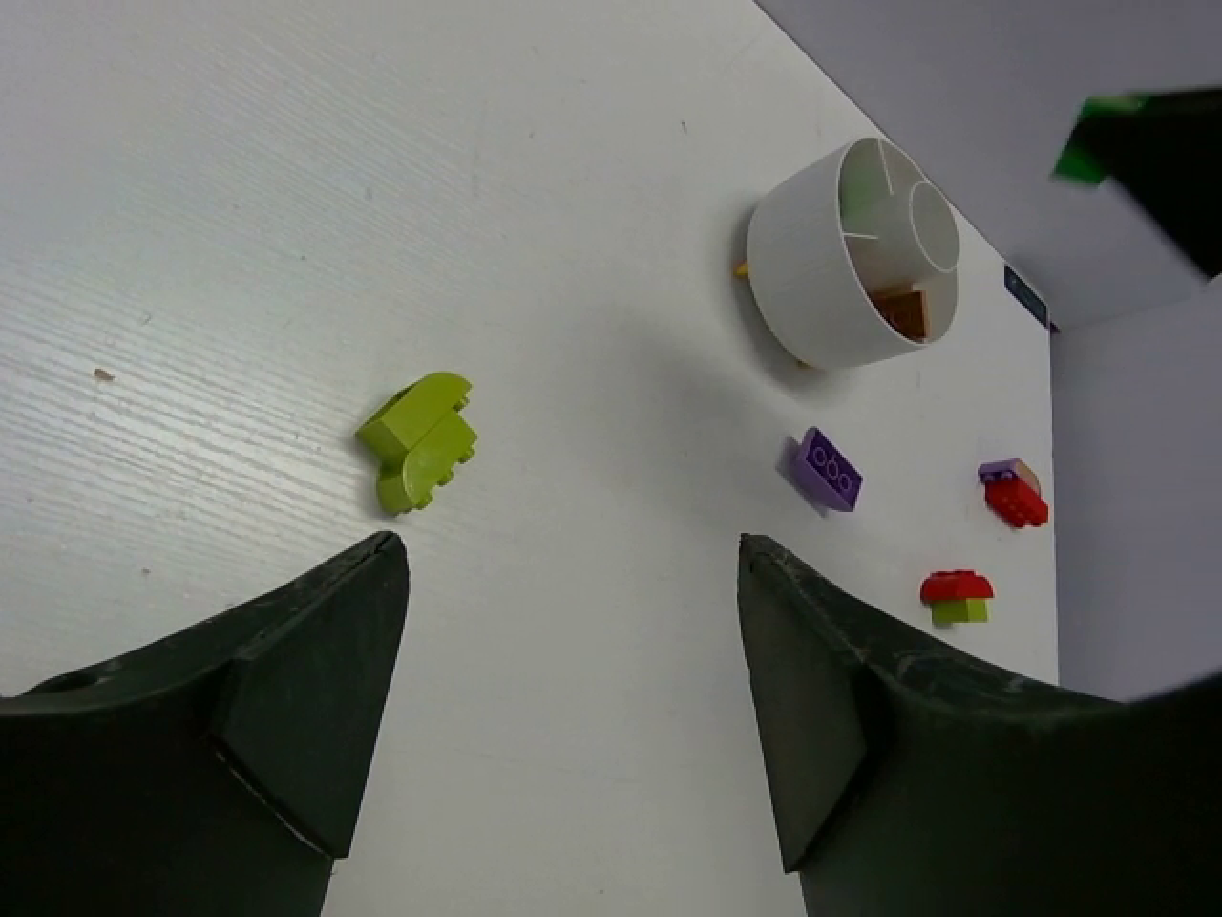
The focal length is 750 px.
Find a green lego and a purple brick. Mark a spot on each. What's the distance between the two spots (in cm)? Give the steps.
Green lego: pixel (417, 434), depth ≈ 33.7 cm
Purple brick: pixel (825, 476), depth ≈ 53.5 cm
Difference across the image ≈ 24.5 cm
Depth difference = 53.5 − 33.7 = 19.8 cm
Total distance = √(difference across the image² + depth difference²) = √(24.5² + 19.8²) = 31.5 cm
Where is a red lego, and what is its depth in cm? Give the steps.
Position in the image: (1016, 501)
Edges: (986, 502), (1043, 502)
Apparent span = 1043 − 986 = 57 px
Real span ≈ 5.3 cm
Distance from the camera = focal length × real span / apparent span = 750 × 5.3 / 57 = 69.7 cm
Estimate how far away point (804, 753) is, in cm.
10.1
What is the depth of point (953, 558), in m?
0.667
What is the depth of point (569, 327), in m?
0.442
